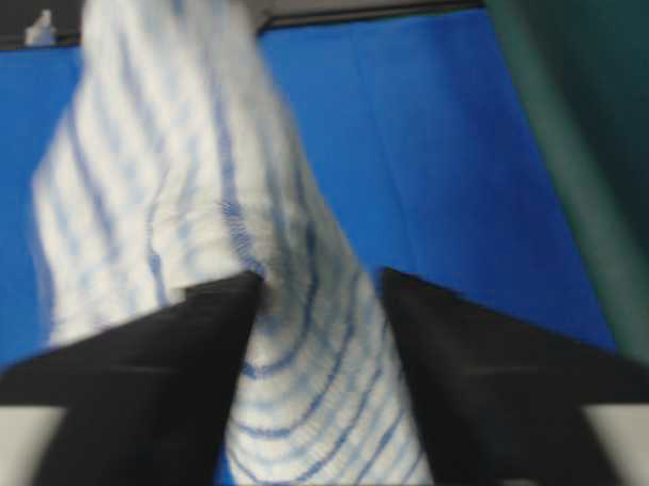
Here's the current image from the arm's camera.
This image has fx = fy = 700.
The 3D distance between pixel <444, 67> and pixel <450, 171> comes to 12.9 centimetres.
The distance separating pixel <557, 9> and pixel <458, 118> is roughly 13.3 centimetres.
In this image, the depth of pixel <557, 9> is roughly 64.0 centimetres.
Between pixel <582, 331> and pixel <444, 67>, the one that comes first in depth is pixel <582, 331>.
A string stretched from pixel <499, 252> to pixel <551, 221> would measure 6.3 centimetres.
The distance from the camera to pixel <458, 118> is 69.8 centimetres.
